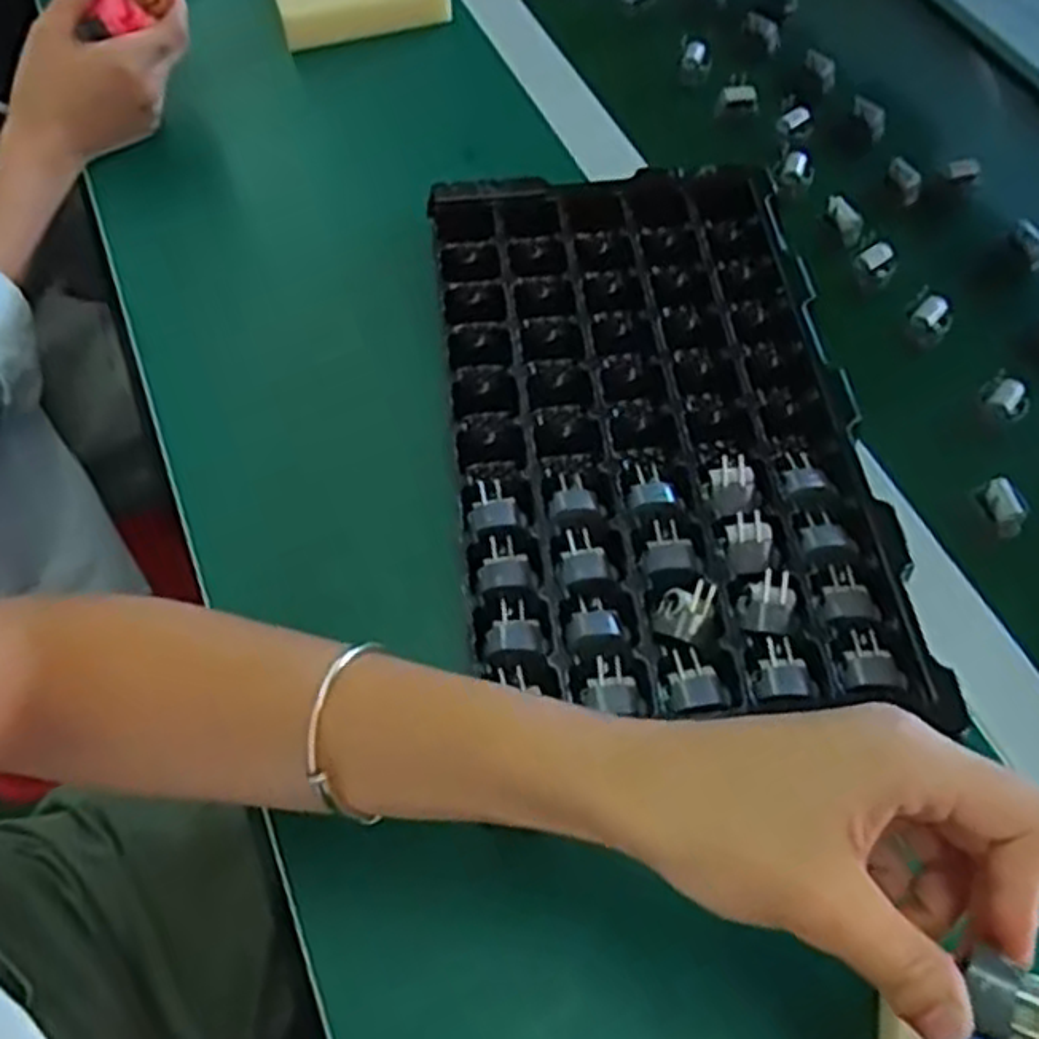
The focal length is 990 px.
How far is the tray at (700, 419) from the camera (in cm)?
51.3
